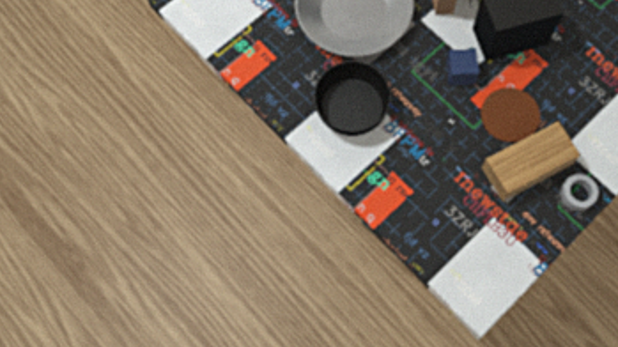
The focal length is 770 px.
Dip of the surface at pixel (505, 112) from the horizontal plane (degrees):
0 degrees
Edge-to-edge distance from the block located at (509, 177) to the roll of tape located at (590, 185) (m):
0.018 metres
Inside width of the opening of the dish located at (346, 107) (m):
0.108 metres
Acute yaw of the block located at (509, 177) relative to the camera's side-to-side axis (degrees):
27 degrees
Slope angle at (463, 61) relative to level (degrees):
0 degrees
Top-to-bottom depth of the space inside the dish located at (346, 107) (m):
0.042 metres
